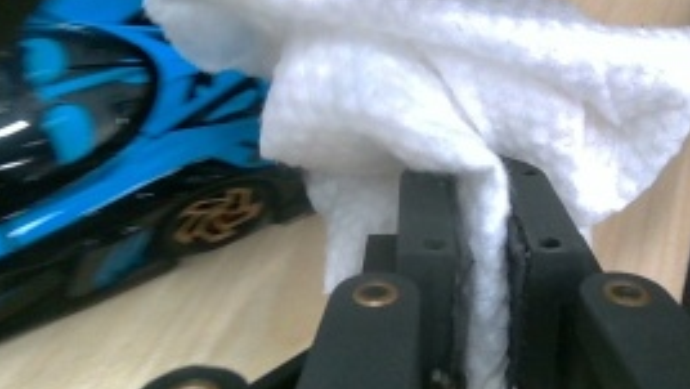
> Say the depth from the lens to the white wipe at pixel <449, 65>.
8.5 centimeters
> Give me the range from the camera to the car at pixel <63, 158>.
9.6 centimeters
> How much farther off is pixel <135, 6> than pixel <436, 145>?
3.8 centimeters
